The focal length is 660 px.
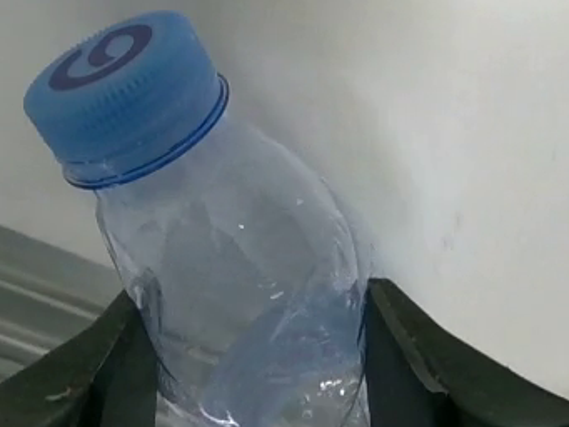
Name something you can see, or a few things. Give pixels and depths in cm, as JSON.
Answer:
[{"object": "blue cap", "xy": [127, 104], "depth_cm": 11.1}]

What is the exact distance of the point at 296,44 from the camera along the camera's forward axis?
0.177m

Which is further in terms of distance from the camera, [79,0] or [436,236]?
[436,236]

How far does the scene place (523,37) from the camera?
0.175 m

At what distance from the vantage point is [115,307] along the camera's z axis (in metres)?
0.122

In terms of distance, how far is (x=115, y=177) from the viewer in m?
0.118

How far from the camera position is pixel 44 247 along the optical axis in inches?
8.60

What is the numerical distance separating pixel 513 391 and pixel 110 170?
75 mm

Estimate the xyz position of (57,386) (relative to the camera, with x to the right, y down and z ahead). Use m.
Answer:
(-0.030, 0.023, 0.086)

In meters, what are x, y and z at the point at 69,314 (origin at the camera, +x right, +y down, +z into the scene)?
(-0.078, 0.036, 0.236)

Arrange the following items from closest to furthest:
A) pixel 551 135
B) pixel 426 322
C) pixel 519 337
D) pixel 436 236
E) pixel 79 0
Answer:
pixel 426 322
pixel 79 0
pixel 551 135
pixel 436 236
pixel 519 337

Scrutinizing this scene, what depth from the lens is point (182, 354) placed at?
132 mm

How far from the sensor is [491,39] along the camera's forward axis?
0.575 ft

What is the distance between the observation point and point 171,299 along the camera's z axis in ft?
0.424

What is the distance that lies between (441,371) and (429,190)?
11.9cm

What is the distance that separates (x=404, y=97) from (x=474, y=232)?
0.180ft

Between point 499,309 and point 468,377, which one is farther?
point 499,309

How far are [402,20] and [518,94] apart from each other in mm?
40
